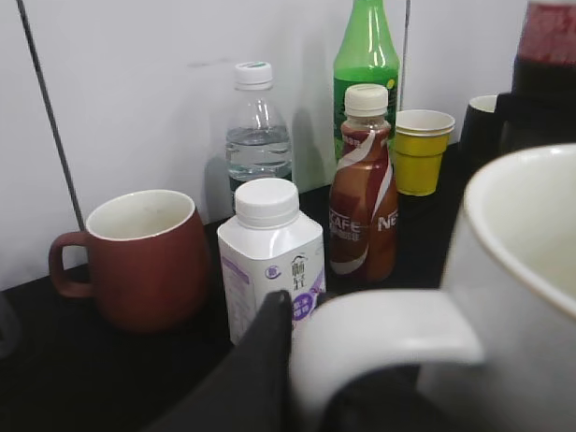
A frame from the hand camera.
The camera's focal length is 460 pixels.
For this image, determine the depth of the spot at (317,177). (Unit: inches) approx. 21 inches
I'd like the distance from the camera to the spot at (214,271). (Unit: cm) approx. 40 centimeters
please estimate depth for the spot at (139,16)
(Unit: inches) approx. 15 inches
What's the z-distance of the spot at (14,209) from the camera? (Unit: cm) approx. 38 centimeters
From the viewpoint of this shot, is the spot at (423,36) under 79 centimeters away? yes
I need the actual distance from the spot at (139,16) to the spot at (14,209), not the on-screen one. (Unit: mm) approx. 186 millimeters
